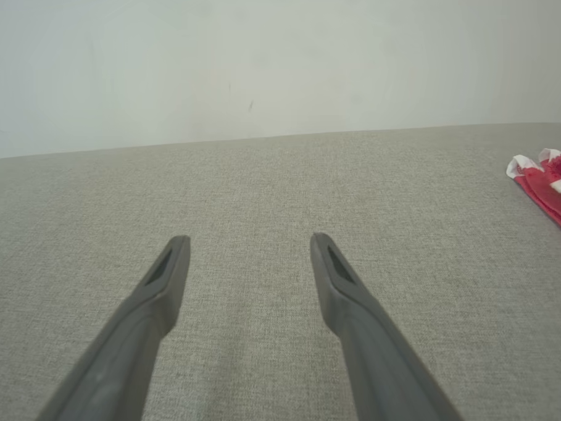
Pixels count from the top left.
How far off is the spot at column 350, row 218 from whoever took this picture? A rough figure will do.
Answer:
Close to 24cm.
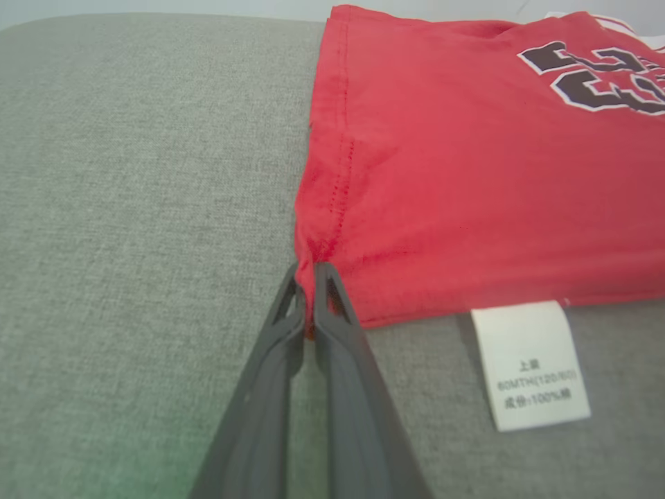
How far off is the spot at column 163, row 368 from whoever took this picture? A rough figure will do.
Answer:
Close to 9cm.
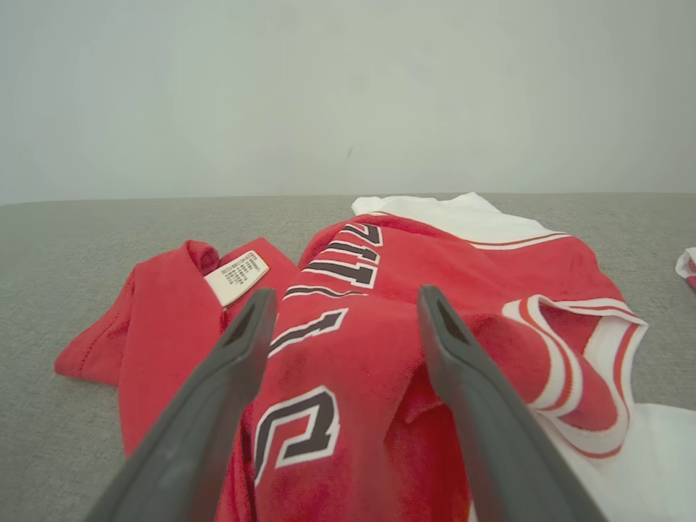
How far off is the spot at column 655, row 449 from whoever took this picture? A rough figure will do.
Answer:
Close to 13cm.
